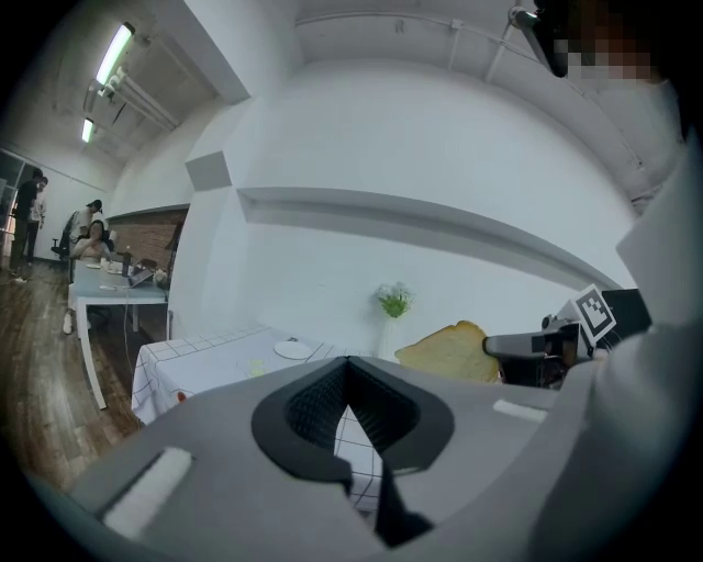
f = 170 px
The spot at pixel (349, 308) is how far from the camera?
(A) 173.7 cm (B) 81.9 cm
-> B
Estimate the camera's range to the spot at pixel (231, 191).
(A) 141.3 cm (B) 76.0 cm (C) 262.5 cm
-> B
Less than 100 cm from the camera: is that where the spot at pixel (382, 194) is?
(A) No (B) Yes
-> B
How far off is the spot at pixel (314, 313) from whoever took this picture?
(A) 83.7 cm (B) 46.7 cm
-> A
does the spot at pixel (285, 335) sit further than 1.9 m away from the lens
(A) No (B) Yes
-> A
